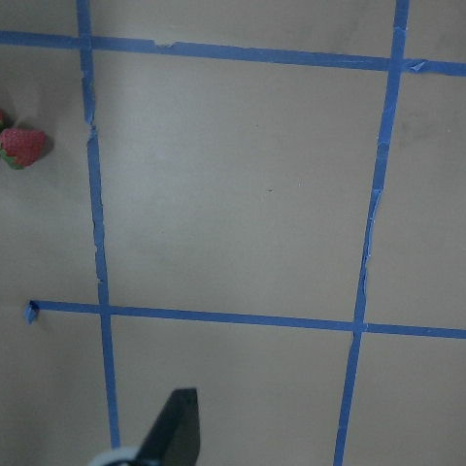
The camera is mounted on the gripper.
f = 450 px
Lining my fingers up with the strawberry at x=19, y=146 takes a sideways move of 234 mm to the left.
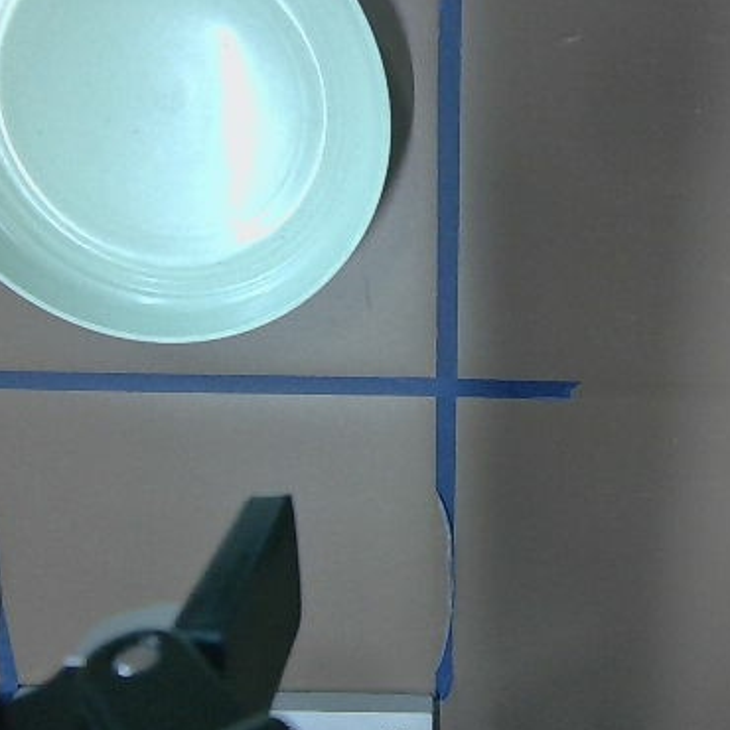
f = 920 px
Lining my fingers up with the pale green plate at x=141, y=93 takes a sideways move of 170 mm to the left.
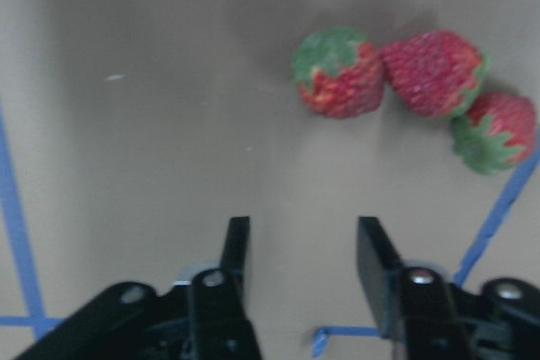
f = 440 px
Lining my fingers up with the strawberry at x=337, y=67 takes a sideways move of 10 mm to the right.
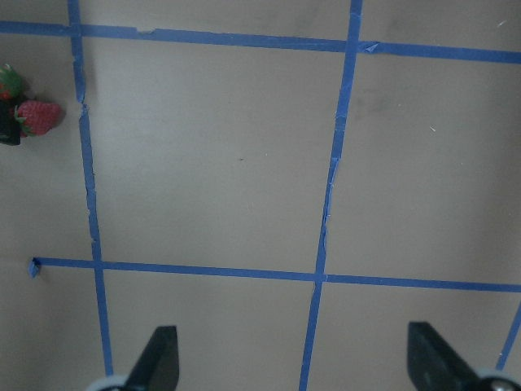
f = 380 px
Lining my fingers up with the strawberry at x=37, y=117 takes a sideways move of 215 mm to the left.
